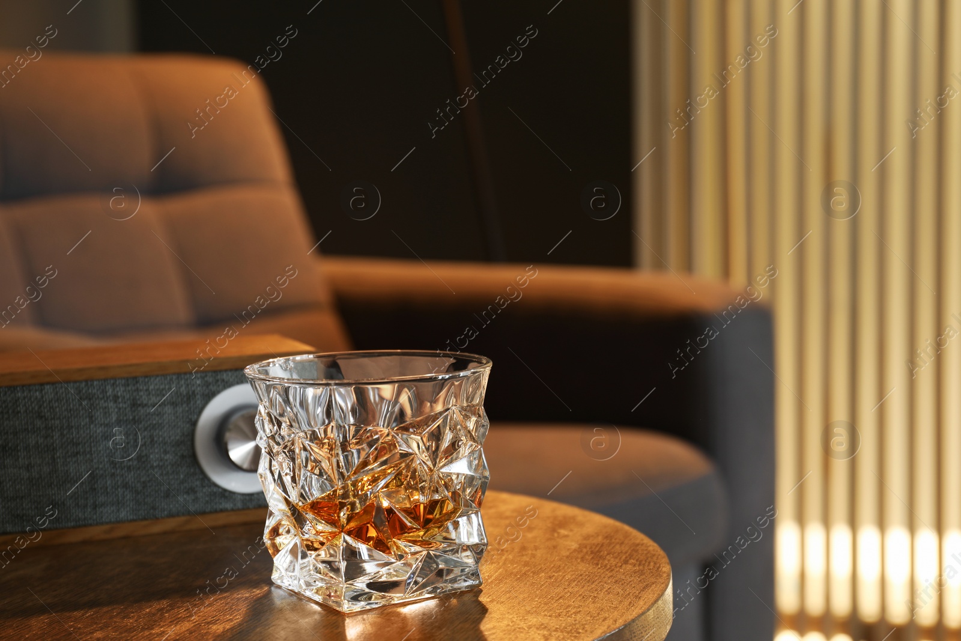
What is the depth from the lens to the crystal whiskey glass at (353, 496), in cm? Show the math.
Edge pixels: (363, 351), (363, 610)
True size across the view ~ 10.3 cm
Apparent size = 610 - 351 = 259 px
Focal length ~ 2360 px
Distance = focal length * true size / apparent size = 2360 * 10.3 / 259 = 93.9 cm
